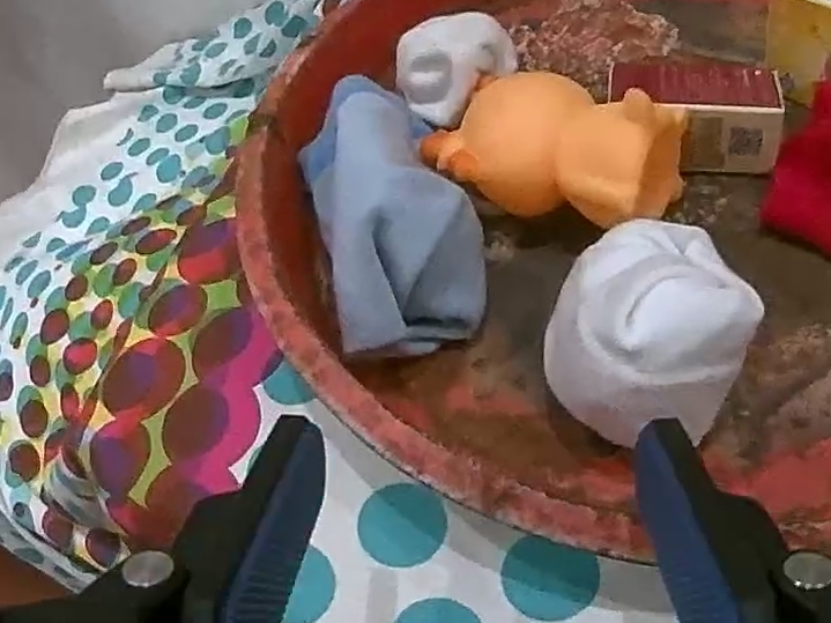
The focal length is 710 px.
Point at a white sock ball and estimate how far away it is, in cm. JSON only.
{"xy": [652, 333], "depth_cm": 15.0}
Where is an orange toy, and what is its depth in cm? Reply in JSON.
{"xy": [559, 160], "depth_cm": 21.6}
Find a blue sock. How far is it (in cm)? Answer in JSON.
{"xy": [398, 252], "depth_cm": 19.2}
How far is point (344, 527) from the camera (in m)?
0.181
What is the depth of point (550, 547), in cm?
16.9
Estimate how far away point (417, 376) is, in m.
0.210
